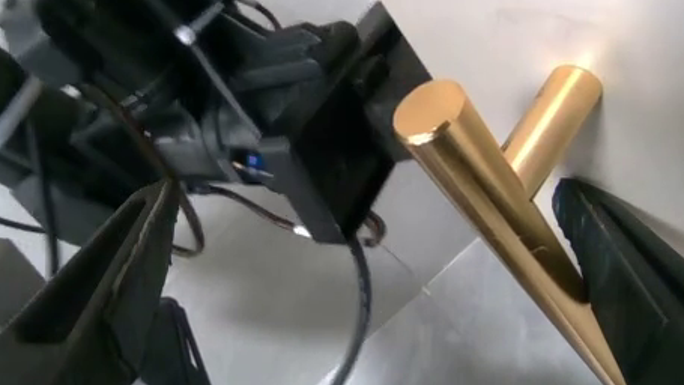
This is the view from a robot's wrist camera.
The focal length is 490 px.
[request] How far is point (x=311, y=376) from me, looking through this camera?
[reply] approx. 91.4cm
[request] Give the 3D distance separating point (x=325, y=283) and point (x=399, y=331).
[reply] approx. 22.2cm
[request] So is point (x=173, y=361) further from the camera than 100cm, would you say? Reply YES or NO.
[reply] NO
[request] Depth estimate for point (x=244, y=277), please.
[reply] approx. 71.7cm
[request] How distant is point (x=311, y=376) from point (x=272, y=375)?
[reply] approx. 8.1cm
